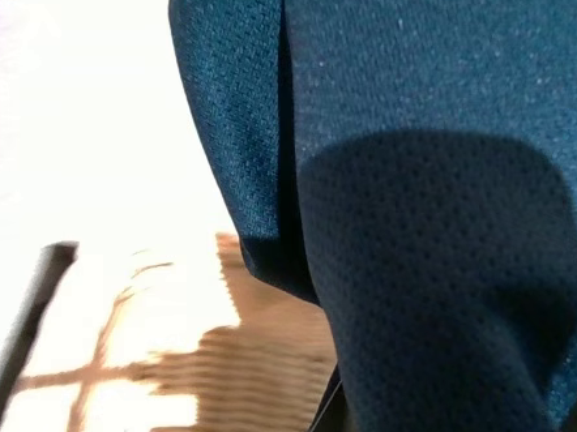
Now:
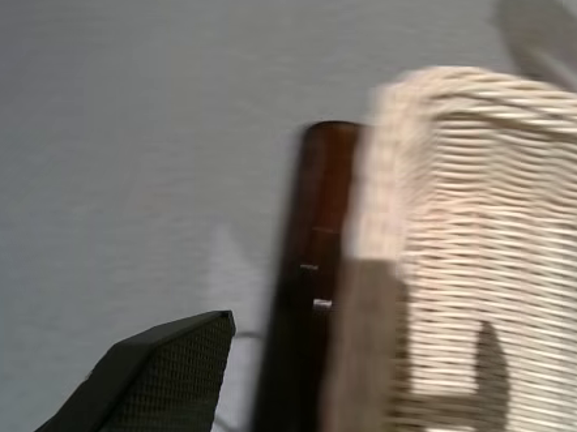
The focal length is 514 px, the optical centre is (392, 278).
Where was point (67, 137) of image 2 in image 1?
out of view
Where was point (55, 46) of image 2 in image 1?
out of view
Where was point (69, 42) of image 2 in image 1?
out of view
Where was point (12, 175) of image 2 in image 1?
out of view
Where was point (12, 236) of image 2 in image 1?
out of view
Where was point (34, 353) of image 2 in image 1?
out of view
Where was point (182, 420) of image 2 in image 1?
on the gripper
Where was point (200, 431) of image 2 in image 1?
on the gripper
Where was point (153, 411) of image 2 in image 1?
on the gripper
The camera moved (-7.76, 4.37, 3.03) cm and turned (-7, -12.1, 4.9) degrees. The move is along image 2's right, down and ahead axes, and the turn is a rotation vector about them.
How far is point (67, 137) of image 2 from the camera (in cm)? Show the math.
In image 1: out of view, so can't triangulate
Depth ≈ 58.2 cm
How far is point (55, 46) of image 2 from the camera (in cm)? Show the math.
In image 1: out of view, so can't triangulate
Depth ≈ 60.7 cm
